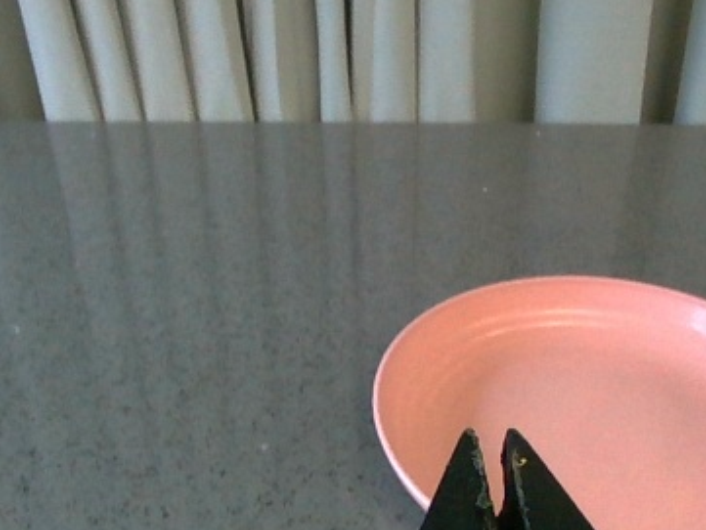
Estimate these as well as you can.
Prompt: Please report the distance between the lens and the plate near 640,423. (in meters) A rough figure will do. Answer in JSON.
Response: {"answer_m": 0.33}

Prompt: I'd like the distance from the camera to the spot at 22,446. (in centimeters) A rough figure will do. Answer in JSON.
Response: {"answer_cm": 34}

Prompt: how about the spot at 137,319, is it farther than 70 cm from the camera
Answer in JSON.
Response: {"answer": false}

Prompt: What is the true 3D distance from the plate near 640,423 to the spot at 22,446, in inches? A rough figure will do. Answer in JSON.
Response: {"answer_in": 10}

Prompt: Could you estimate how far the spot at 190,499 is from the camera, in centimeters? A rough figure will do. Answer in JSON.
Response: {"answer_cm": 31}

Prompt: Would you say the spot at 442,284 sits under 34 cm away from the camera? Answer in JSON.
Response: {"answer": false}

